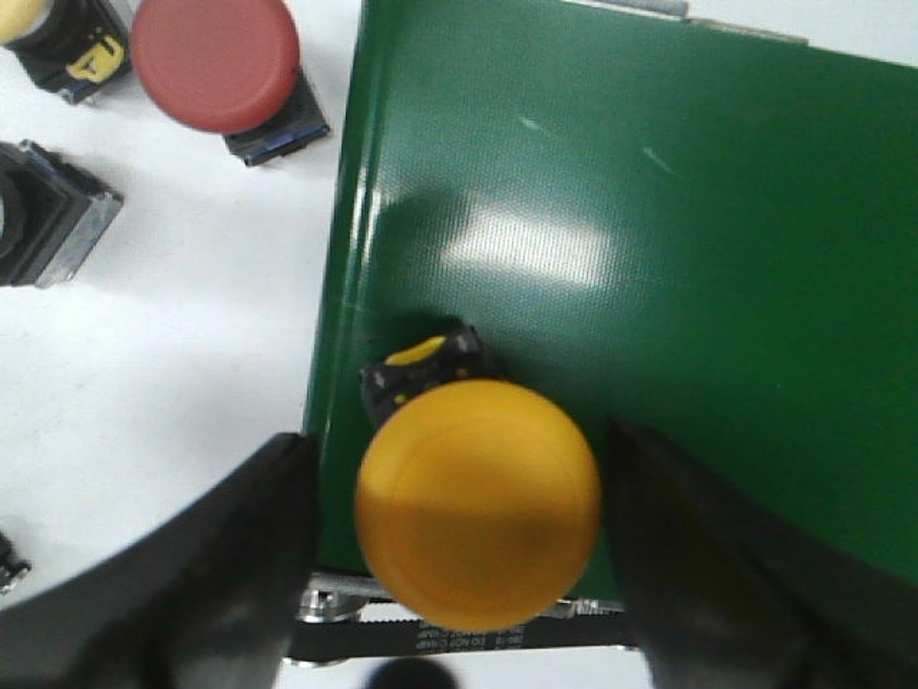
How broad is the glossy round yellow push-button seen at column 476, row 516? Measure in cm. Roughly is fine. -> 4
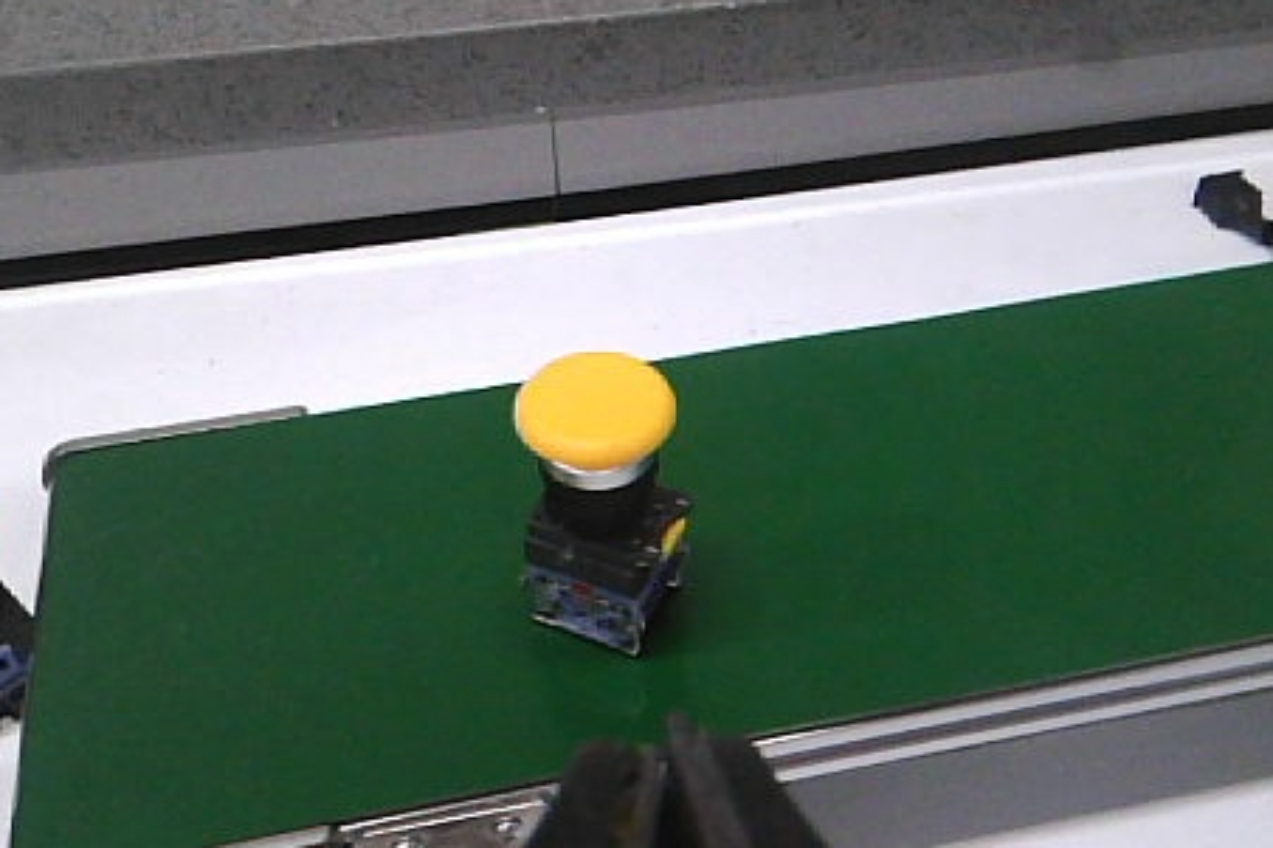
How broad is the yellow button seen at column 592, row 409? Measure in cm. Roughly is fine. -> 4
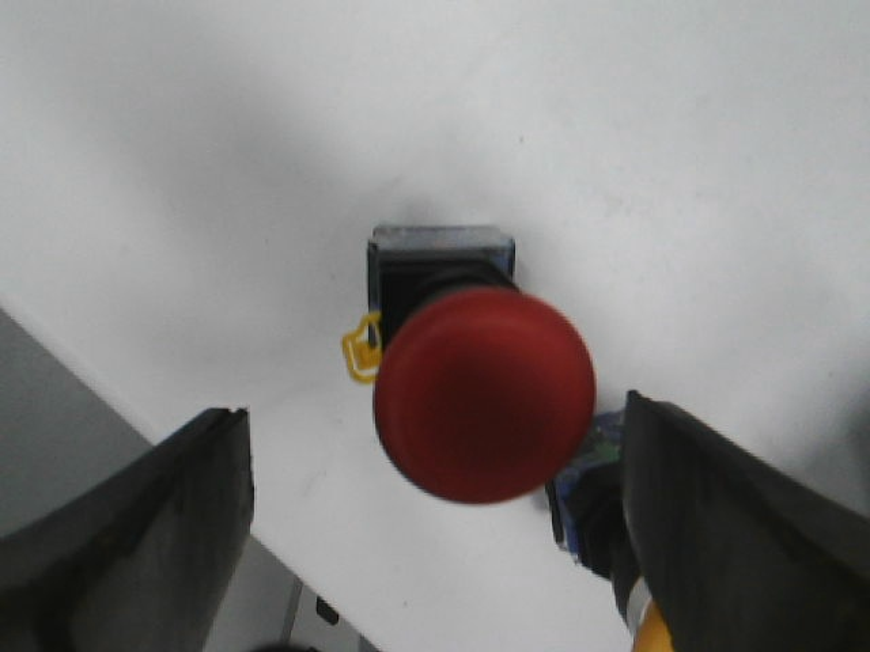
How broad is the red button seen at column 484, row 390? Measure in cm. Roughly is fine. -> 4
